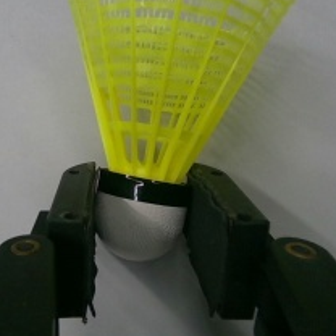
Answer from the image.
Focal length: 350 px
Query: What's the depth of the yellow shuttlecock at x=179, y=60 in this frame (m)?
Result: 0.070 m.
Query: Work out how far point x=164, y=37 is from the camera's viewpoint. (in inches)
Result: Point x=164, y=37 sits about 2.7 in away.
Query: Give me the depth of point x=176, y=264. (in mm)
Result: 112 mm.
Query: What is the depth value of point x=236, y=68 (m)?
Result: Roughly 0.074 m.
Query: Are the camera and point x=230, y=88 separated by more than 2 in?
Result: Yes
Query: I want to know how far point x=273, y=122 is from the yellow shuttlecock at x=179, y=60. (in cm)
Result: 6.4 cm
